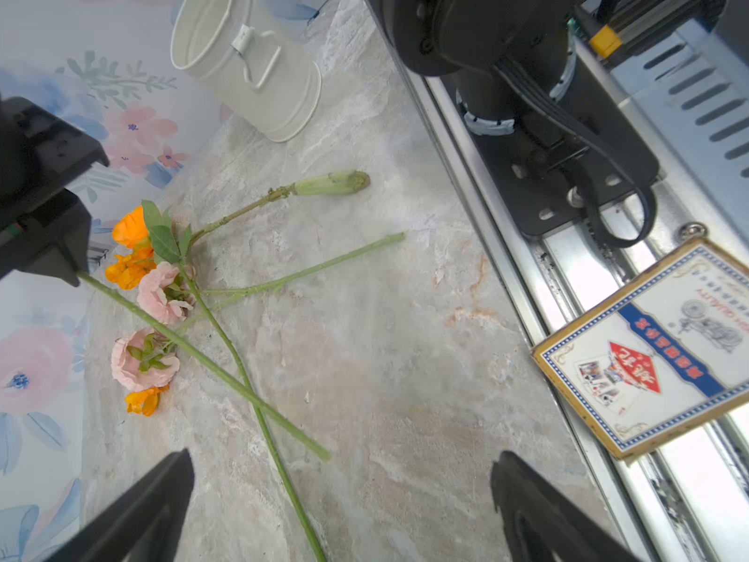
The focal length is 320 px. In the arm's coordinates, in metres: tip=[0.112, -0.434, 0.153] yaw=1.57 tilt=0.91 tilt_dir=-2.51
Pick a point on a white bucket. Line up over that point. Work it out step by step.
White bucket: pixel (231, 48)
Where the gripper would land: (471, 412)
Error right in the image ≈ -0.137 m
Error up in the image ≈ 0.271 m
Image right, in the arm's axes = (cos(yaw), sin(yaw)) = (cos(1.57), sin(1.57)) = (0.001, 1.000)
Image up, in the arm's axes = (-sin(yaw), cos(yaw)) = (-1.000, 0.001)
Move = error right × image right + error up × image up = -0.137 × (0.001, 1.000) + 0.271 × (-1.000, 0.001) = (-0.271, -0.137) m
Goal = tip + move = (0.112, -0.434) + (-0.271, -0.137) = (-0.159, -0.571) m
Distance to move = √((-0.271)² + (-0.137)²) = 0.304 m
Lined up already (within 0.02 m)? 0.304 ≥ 0.02, so no
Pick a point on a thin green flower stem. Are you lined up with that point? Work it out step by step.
Thin green flower stem: pixel (241, 367)
Where the gripper would land: (471, 412)
Error right in the image ≈ -0.233 m
Error up in the image ≈ 0.028 m
Image right, in the arm's axes = (cos(yaw), sin(yaw)) = (cos(1.57), sin(1.57)) = (0.001, 1.000)
Image up, in the arm's axes = (-sin(yaw), cos(yaw)) = (-1.000, 0.001)
Move = error right × image right + error up × image up = -0.233 × (0.001, 1.000) + 0.028 × (-1.000, 0.001) = (-0.028, -0.233) m
Goal = tip + move = (0.112, -0.434) + (-0.028, -0.233) = (0.084, -0.667) m
Distance to move = √((-0.028)² + (-0.233)²) = 0.235 m
Lined up (within 0.02 m)? 0.235 ≥ 0.02, so no
